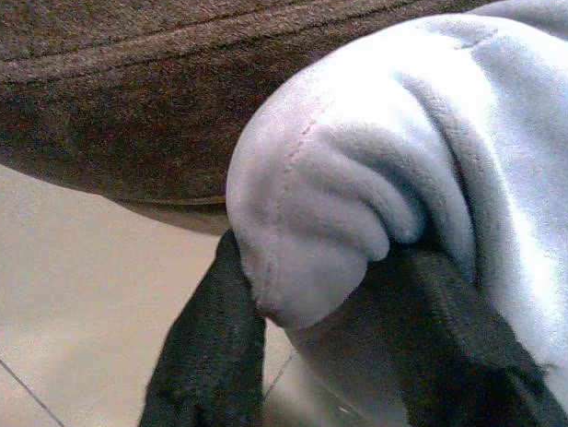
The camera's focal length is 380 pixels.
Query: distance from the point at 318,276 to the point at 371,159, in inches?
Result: Around 0.9in
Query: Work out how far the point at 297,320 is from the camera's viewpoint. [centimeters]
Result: Around 7.2cm
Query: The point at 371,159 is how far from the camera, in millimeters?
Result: Around 68mm
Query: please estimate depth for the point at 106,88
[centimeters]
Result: Around 14.8cm
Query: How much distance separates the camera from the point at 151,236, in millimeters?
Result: Around 483mm
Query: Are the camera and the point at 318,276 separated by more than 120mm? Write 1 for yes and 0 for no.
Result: 0
